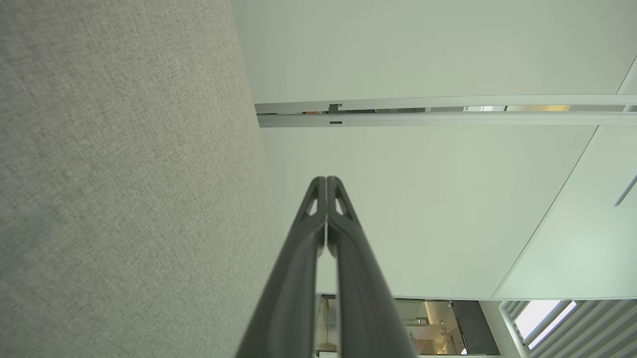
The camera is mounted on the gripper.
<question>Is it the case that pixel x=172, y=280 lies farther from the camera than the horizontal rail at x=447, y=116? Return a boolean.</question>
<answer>false</answer>
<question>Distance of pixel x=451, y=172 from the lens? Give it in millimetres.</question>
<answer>782 millimetres, roughly.</answer>
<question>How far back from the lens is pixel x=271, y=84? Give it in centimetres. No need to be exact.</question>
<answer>Looks like 66 centimetres.</answer>
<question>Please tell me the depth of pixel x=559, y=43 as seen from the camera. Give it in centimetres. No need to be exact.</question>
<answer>55 centimetres from the camera.</answer>
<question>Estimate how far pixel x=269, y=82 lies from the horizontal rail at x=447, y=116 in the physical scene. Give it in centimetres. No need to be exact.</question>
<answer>approx 50 centimetres</answer>
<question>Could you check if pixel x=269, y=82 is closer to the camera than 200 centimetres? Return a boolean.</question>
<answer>true</answer>
